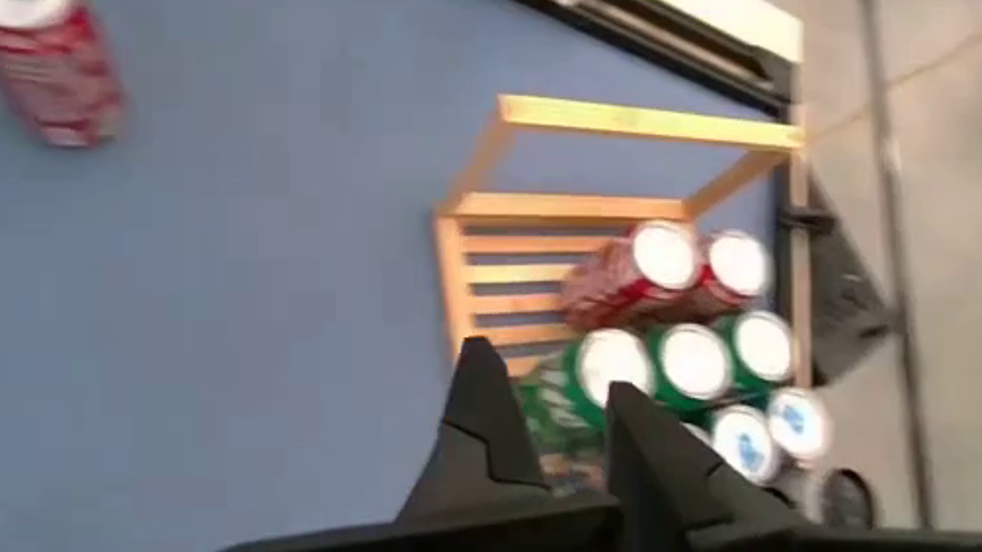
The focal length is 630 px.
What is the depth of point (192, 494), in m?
0.40
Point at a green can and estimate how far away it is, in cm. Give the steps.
Pixel: (754, 330)
Endpoints: (746, 312), (774, 390)
Span in the image = √((774 − 746)² + (390 − 312)²) = 83 px
True span ≈ 6.1 cm
Distance from the camera = focal length × true span / span in the image = 630 × 6.1 / 83 = 46.3 cm
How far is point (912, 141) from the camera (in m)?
2.39
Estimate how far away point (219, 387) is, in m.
0.43
